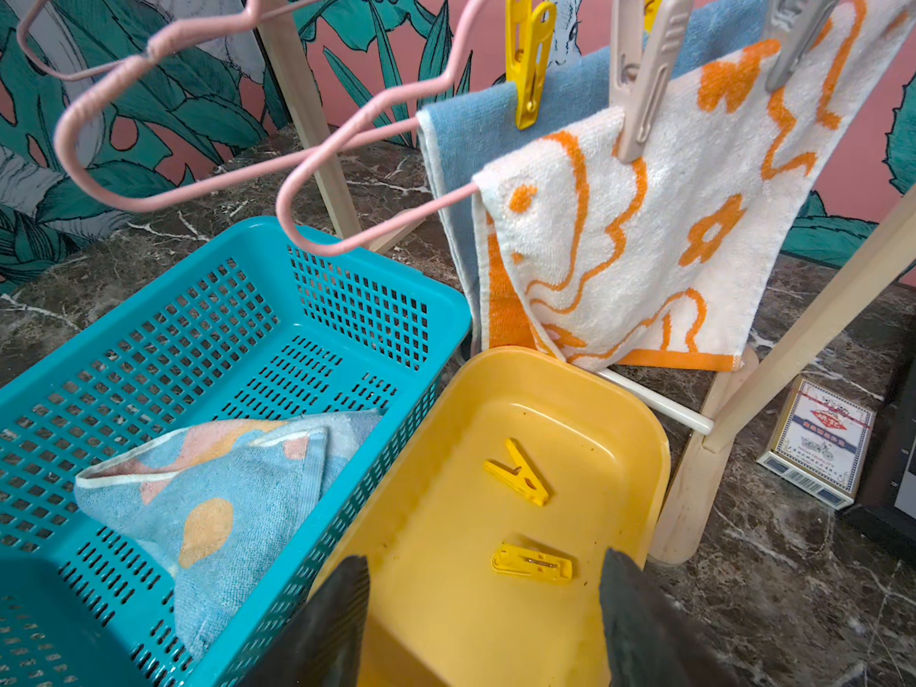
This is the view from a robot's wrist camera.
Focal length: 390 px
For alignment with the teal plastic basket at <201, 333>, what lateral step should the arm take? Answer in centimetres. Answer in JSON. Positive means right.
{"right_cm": -26}

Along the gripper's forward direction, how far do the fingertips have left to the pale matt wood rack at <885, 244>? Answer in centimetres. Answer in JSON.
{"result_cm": 11}

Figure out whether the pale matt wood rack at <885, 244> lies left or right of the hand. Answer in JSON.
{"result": "right"}

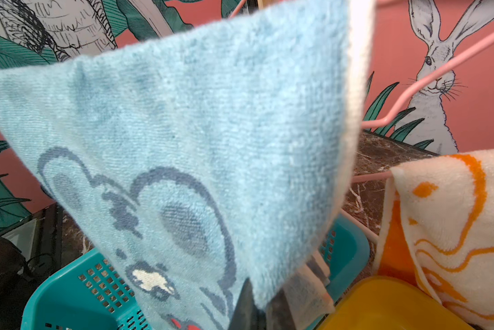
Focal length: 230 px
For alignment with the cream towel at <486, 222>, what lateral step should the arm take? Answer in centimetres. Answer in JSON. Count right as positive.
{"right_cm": 15}

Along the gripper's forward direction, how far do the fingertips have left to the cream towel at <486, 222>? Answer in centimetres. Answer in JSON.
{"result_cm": 6}

